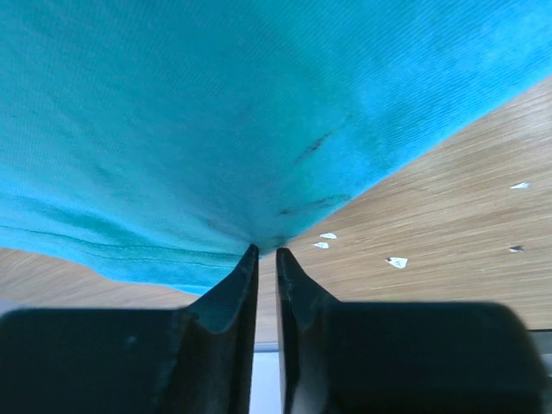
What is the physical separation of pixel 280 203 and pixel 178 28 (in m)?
0.065

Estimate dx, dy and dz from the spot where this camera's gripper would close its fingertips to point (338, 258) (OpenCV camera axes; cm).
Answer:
(3.2, 0.5, 1.0)

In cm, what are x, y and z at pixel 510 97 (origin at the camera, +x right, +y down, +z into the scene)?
(4.7, -2.3, 6.8)

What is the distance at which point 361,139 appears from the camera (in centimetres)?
8.4

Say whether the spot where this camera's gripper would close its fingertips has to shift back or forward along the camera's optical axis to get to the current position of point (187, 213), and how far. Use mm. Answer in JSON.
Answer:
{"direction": "back", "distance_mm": 22}

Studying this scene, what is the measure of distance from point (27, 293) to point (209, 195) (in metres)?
0.259

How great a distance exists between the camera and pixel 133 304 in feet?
0.964

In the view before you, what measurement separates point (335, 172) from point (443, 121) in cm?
3.2

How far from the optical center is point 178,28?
6.2 centimetres

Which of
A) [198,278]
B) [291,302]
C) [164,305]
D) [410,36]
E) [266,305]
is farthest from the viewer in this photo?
[164,305]

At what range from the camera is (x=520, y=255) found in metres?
0.143

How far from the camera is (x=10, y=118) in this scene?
3.46 inches

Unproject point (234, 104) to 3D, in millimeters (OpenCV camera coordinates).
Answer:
(-10, -24, 77)

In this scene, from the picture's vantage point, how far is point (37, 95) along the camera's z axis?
0.080 meters

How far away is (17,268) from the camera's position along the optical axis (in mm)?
211

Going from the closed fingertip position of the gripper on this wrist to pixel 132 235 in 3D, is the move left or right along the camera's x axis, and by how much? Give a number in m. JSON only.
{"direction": "left", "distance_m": 0.061}

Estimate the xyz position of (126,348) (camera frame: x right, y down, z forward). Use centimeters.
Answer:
(-1.4, 1.3, 3.1)

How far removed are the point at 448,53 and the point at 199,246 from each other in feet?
0.401

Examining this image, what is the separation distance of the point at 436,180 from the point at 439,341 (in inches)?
2.93

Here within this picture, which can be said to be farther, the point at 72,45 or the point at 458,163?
the point at 458,163

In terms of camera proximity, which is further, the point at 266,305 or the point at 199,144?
the point at 266,305

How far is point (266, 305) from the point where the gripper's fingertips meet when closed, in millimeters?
126

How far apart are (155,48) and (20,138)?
5.8 cm

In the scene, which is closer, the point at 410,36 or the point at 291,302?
the point at 410,36

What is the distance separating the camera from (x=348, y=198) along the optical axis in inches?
4.24

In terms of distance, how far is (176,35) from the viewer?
6.4 cm

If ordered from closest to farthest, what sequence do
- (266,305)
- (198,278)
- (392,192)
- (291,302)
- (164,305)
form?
(291,302)
(392,192)
(198,278)
(266,305)
(164,305)
